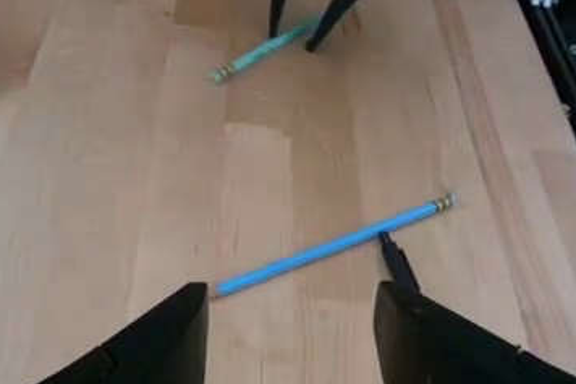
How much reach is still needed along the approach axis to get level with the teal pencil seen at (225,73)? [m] Around 0.318 m.
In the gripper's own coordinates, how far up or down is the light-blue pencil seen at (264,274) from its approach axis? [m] Down: 0.081 m.
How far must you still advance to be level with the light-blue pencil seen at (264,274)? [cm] Around 18.2 cm.
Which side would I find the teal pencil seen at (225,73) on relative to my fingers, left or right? Left.
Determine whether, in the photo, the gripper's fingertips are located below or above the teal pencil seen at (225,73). Below.
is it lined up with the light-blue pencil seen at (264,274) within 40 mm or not No.
